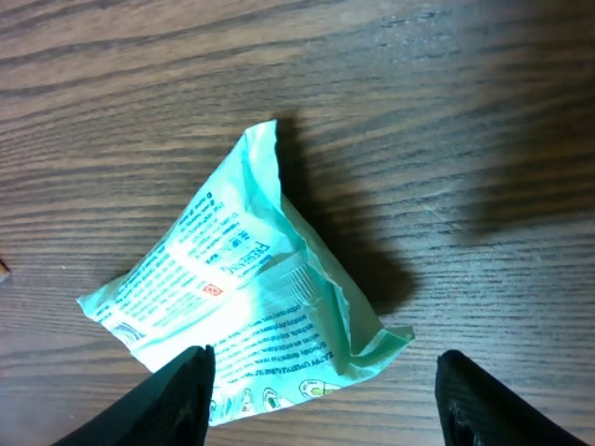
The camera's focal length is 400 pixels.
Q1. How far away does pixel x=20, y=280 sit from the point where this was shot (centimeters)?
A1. 20.9 centimeters

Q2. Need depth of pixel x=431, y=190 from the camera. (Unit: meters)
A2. 0.103 meters

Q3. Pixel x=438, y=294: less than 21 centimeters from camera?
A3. yes

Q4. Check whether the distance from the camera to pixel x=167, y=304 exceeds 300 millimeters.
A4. no

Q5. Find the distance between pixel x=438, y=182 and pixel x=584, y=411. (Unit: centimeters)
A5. 9.2 centimeters

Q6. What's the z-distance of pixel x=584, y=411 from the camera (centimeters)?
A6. 12.1 centimeters

